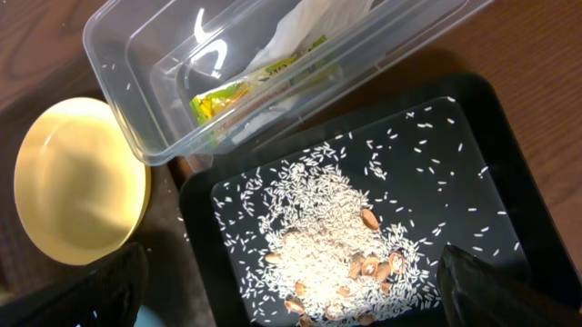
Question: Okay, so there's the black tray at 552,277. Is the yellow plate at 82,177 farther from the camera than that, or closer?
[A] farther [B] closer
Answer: [A] farther

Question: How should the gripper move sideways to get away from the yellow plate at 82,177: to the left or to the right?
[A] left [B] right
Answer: [B] right

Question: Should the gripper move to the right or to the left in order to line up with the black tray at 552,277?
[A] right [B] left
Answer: [A] right

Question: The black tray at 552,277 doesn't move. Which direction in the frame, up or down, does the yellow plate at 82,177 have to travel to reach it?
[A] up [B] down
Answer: [B] down

